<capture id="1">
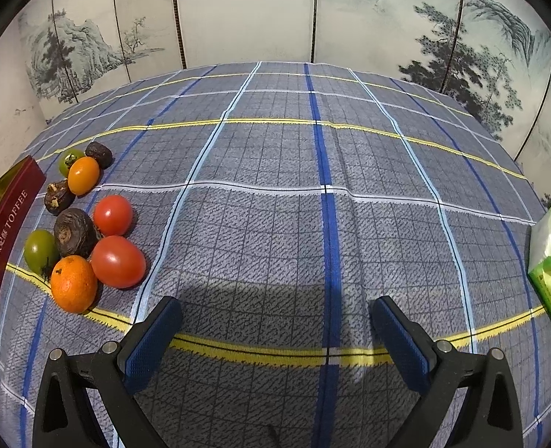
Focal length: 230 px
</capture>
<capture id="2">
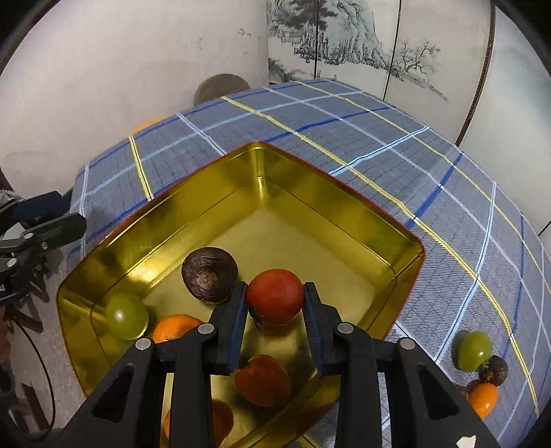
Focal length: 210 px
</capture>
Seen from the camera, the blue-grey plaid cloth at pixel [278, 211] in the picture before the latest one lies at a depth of 14.8 centimeters.
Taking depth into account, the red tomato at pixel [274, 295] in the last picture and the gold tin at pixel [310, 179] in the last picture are 11.0 centimeters apart.
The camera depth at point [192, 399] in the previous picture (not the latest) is 7.9 centimeters.
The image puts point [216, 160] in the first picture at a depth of 18.4 centimeters.
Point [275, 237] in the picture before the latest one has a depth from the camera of 13.6 centimeters.
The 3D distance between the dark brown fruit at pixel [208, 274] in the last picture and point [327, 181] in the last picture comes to 11.3 centimeters.
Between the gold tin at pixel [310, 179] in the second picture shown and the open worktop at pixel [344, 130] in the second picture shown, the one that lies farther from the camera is the open worktop.
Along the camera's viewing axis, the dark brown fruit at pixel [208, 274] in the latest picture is 13.6 centimeters out.
